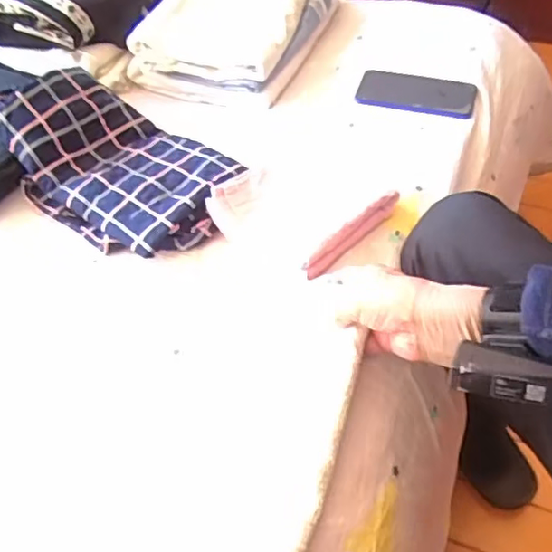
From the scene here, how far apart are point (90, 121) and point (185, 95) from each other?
0.564ft

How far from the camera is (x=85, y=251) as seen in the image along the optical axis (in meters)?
0.708

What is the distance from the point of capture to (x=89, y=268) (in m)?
0.694

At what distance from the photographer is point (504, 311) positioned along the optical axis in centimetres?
41.9

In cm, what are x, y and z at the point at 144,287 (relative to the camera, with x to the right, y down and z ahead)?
(-14.5, 1.2, 65.0)

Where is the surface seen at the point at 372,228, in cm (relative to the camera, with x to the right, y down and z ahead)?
(10.6, -5.2, 65.0)

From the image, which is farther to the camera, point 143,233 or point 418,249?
point 143,233

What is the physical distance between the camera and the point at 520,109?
0.880 m

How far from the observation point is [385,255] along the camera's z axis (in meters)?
0.634

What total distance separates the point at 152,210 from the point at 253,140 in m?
0.304

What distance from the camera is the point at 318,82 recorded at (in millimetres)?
899

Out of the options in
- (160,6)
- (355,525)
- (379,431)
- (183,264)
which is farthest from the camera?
(160,6)

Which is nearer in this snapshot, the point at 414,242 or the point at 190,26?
the point at 414,242

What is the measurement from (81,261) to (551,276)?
0.517 m

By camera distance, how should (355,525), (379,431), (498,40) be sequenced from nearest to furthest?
1. (355,525)
2. (379,431)
3. (498,40)

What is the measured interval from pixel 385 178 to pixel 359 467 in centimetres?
57.2

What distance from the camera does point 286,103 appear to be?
0.898 m

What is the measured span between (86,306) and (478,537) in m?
0.595

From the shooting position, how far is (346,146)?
94.1 cm

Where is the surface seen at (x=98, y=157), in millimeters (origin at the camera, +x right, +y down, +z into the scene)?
(-233, -156, 772)

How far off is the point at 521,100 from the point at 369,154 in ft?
0.776

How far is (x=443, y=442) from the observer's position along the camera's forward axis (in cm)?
58.7

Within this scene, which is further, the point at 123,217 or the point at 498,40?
the point at 498,40
